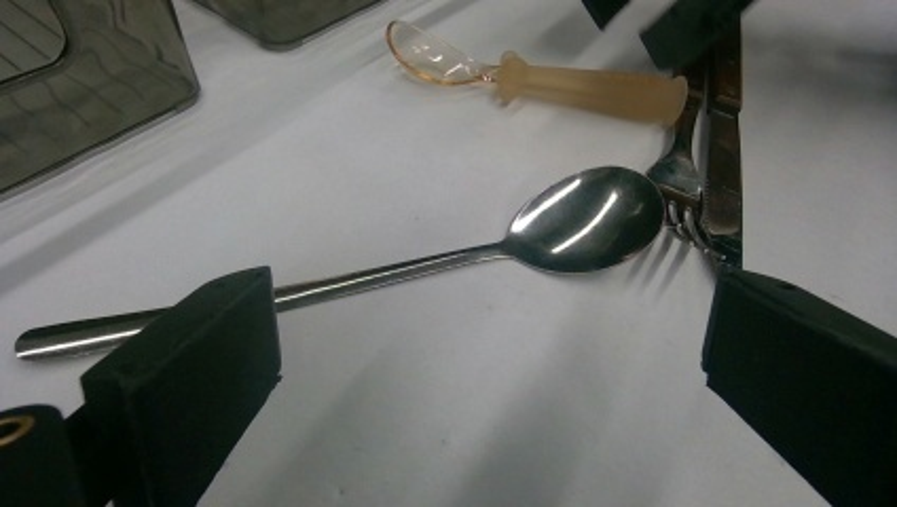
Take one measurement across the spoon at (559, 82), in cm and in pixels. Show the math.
Actual size ≈ 13.3 cm
Edge pixels: (391, 49), (682, 107)
Size in pixels = √((682 - 391)² + (107 - 49)²) = 297 px
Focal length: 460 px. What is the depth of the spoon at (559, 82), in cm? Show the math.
Distance from the camera = focal length · actual size / size in pixels = 460 · 13.3 / 297 = 20.6 cm
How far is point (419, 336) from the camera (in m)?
0.13
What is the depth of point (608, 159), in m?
0.19
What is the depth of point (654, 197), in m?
0.15
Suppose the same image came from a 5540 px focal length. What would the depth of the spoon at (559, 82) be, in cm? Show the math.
Distance from the camera = focal length · actual size / size in pixels = 5540 · 13.3 / 297 = 248.1 cm
